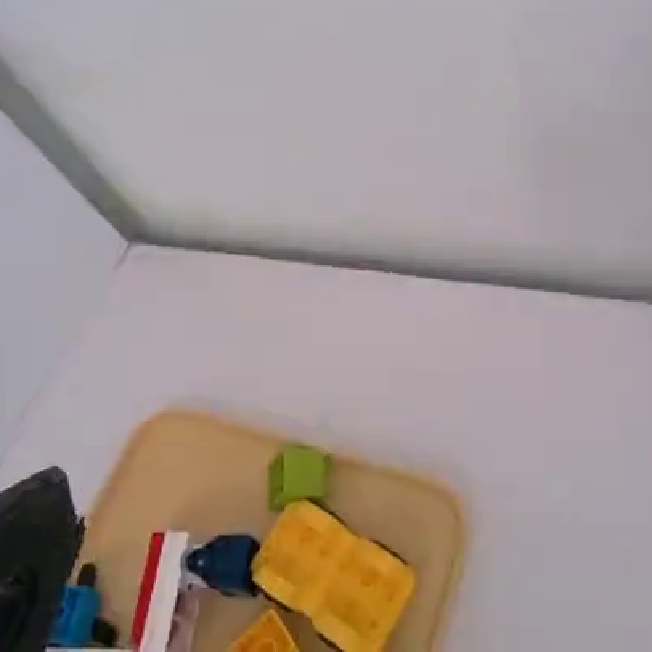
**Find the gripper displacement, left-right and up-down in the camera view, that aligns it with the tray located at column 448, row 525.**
Slide 0.043 m to the right and 0.240 m down.

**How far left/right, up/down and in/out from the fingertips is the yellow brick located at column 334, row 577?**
The move is 0.026 m to the left, 0.252 m down and 0.182 m forward.

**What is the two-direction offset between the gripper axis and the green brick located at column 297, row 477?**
The alignment correction needed for the green brick located at column 297, row 477 in the gripper frame is 0.054 m to the left and 0.233 m down.

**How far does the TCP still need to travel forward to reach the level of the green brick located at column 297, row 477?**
Around 0.244 m forward.

